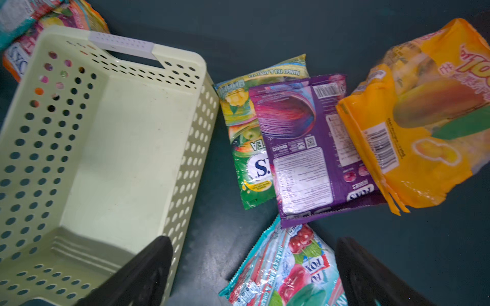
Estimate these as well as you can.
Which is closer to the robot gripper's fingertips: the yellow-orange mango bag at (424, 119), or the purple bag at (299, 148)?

the purple bag

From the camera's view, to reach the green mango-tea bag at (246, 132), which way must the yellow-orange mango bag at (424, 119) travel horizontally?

left

